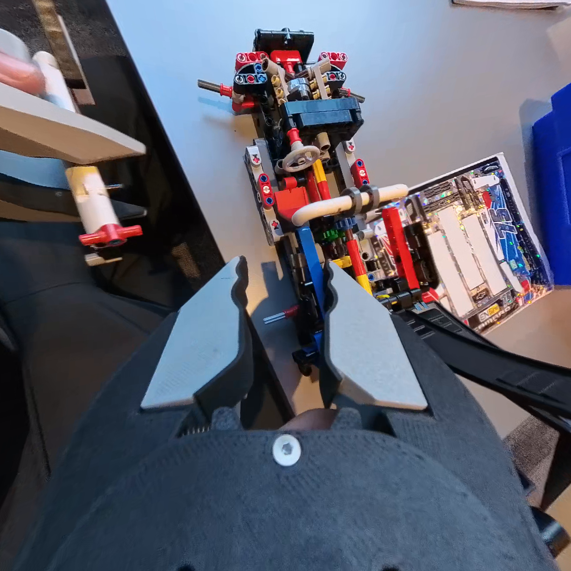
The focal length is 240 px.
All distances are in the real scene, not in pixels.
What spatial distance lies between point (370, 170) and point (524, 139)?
211 millimetres

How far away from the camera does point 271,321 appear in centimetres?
16.8

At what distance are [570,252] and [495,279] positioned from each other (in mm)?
80

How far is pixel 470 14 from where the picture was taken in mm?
263

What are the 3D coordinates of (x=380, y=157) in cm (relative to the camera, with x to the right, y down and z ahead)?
(8.7, -11.8, 22.1)

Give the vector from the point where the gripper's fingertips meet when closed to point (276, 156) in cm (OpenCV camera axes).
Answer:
(-0.6, -8.0, 2.2)

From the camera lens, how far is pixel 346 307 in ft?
0.317

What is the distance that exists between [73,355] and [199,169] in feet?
0.700

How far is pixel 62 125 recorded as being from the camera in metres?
0.100

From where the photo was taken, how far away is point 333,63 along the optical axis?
0.575 ft

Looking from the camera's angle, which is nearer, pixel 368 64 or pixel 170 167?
pixel 368 64

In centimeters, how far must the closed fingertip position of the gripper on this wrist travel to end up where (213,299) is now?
6.4

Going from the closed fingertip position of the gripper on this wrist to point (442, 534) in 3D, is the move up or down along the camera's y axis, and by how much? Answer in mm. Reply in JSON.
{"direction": "down", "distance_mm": 55}

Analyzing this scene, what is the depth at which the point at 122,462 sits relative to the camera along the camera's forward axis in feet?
0.167

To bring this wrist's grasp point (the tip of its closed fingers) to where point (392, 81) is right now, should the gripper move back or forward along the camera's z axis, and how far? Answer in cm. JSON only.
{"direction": "forward", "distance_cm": 7.7}

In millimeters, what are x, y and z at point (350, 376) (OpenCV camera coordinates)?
(19, 26, 69)

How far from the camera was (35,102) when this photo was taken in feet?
0.314

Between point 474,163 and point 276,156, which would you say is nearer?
point 276,156

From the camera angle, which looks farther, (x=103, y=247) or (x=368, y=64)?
(x=368, y=64)

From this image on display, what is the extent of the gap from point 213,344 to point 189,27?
9.69 inches

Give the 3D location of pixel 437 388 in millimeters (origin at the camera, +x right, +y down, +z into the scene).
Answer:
(42, 29, 67)

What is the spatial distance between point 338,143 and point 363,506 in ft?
0.667

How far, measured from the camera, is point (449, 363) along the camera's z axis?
111mm

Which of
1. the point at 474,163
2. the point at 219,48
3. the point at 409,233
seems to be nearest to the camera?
the point at 409,233

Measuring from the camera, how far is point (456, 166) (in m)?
0.243

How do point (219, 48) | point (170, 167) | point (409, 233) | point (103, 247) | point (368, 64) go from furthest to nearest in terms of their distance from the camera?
point (170, 167)
point (368, 64)
point (219, 48)
point (409, 233)
point (103, 247)

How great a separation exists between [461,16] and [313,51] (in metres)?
0.192
